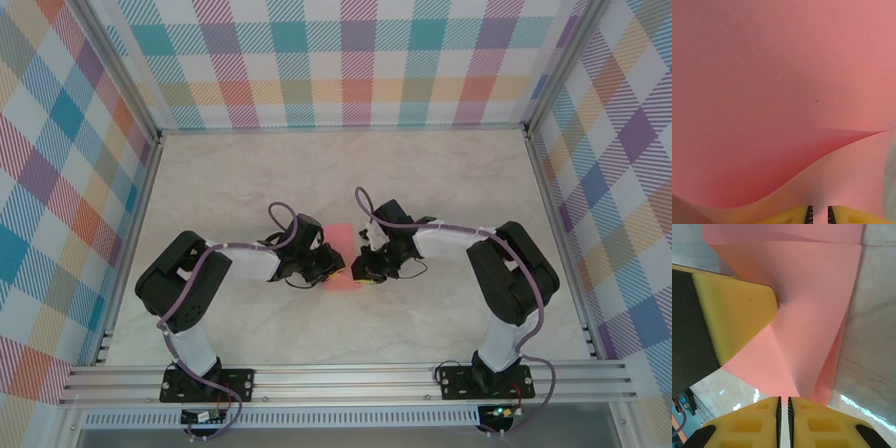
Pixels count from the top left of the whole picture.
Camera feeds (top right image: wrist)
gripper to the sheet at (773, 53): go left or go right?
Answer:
Left
